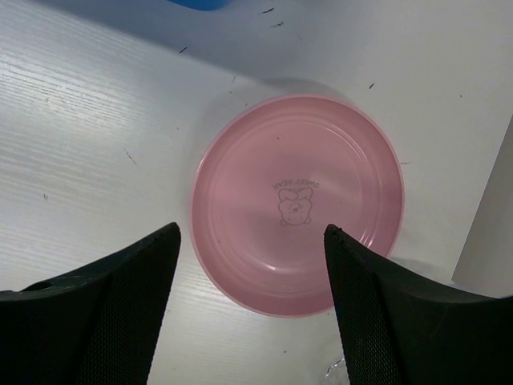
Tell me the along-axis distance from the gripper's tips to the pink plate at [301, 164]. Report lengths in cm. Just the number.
12.4
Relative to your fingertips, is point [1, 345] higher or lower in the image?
lower
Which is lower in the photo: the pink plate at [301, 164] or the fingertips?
the fingertips
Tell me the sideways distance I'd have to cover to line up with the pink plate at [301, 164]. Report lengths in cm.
right 4.0
